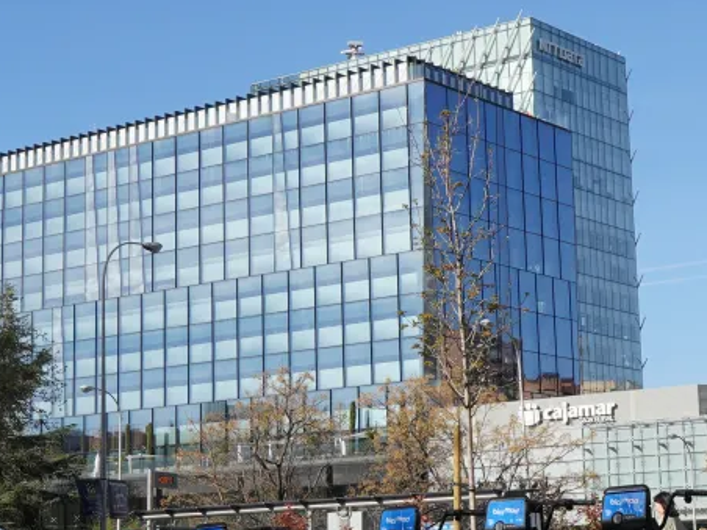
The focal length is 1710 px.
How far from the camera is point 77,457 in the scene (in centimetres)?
6017

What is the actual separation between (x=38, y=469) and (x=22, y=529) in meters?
3.45

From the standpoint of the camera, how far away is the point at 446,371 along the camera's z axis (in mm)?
23882

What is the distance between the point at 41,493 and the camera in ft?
182

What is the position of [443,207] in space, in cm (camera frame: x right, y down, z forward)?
(127, -82, 2425)

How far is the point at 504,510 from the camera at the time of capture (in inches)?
458

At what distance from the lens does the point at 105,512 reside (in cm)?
3239

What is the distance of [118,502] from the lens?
32.2m

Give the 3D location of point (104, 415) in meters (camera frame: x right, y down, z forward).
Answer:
(-6.32, 3.80, 43.13)

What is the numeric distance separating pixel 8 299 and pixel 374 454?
31414 millimetres

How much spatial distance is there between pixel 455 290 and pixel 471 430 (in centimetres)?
199

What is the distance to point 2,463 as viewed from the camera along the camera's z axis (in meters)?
43.6

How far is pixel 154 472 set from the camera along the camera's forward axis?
39557 mm

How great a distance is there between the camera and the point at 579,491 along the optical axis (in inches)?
2390

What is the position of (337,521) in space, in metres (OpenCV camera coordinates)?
(-0.22, 3.42, 22.88)
